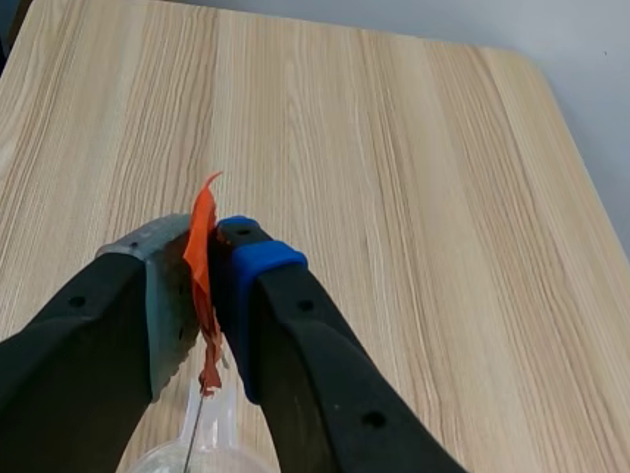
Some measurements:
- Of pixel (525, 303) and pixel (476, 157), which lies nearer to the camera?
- Looks like pixel (525, 303).
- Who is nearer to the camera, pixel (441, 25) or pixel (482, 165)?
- Pixel (482, 165), I think.
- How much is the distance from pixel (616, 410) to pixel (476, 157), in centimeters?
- That's roughly 26.2 centimeters.
